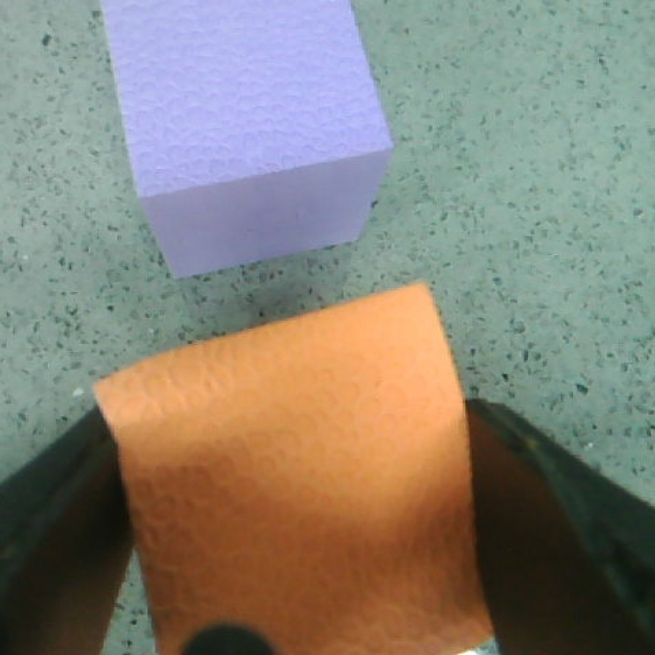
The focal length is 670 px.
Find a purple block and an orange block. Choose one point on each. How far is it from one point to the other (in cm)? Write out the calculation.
Purple block: at (258, 135), depth ~ 15.8 cm
Orange block: at (294, 450), depth ~ 10.6 cm
Offset across the image ~ 6.3 cm
Depth offset = 15.8 - 10.6 = 5.2 cm
Straight-line distance = sqrt(offset across the image**2 + depth offset**2) = sqrt(6.3**2 + 5.2**2) = 8.2 cm
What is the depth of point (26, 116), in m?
0.224
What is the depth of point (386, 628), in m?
0.106
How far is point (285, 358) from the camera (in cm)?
10.9
